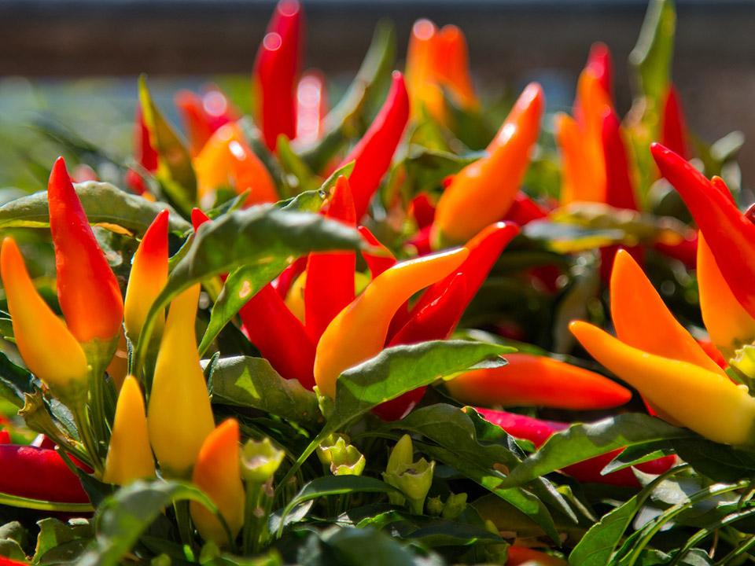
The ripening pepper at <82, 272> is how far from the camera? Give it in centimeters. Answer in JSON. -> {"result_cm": 29.1}
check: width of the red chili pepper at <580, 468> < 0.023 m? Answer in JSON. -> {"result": true}
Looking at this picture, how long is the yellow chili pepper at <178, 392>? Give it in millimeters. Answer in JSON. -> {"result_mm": 35}
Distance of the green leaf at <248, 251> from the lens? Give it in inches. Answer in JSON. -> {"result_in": 10.3}
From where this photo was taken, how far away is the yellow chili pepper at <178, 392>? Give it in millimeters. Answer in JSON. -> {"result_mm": 280}
